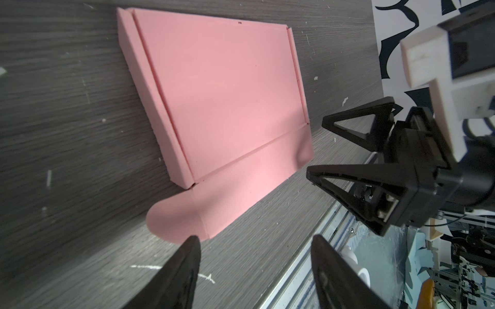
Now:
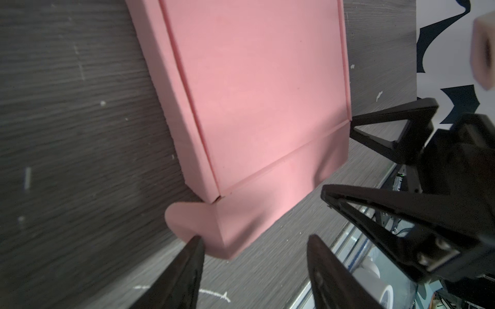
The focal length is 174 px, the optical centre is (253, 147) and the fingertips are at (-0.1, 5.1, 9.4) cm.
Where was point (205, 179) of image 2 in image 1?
[183, 171]
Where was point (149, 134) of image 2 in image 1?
[140, 142]
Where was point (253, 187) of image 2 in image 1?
[223, 177]
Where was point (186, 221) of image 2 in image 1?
[171, 211]
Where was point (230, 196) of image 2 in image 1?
[203, 182]
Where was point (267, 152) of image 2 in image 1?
[234, 150]
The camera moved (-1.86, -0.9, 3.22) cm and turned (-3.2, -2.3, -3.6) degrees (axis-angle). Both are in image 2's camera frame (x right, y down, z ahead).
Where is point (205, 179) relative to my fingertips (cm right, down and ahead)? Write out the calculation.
In image 1: (183, 171)
Lens distortion: small
With the camera's turn undone = (183, 171) rotated by (3.2, 2.3, 3.6) degrees = (190, 157)
Parallax in y = 157 - 179 = -22 px
Pixels from centre = 157 - 147 = 10 px
Depth = (focal length × move down - pixels from centre × move ahead) / parallax = (174 × (-0.9) - 10 × 3.22) / (-22) = (-156.6 - 32.2) / (-22) = -188.8 / (-22) = 8.6 cm
Right of the camera = (x - centre x) × depth / focal length = (205 - 253) × 8.6 / 174 = -2.4 cm
Down from the camera = (y - centre y) × depth / focal length = (179 - 147) × 8.6 / 174 = 1.6 cm
From the fingertips = (right, down, depth) - fingertips = (-2.4, 1.6, 8.6) - (-0.1, 5.1, 9.4) = (-2.3, -3.5, -0.8) cm
Between the fingers? no
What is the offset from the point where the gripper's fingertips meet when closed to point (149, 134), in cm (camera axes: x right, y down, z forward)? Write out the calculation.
In image 1: (140, 142)
Lens distortion: small
With the camera's turn undone = (140, 142) rotated by (3.2, 2.3, 3.6) degrees = (150, 126)
Parallax in y = 126 - 134 = -8 px, too small to triangulate
Estimated depth ≈ 10.2 cm
Right of the camera = (x - centre x) × depth / focal length = (149 - 253) × 10.2 / 174 = -6.1 cm
Down from the camera = (y - centre y) × depth / focal length = (134 - 147) × 10.2 / 174 = -0.8 cm
From the fingertips = (right, down, depth) - fingertips = (-6.1, -0.8, 10.2) - (-0.1, 5.1, 9.4) = (-6.0, -5.9, 0.8) cm
Between the fingers? no
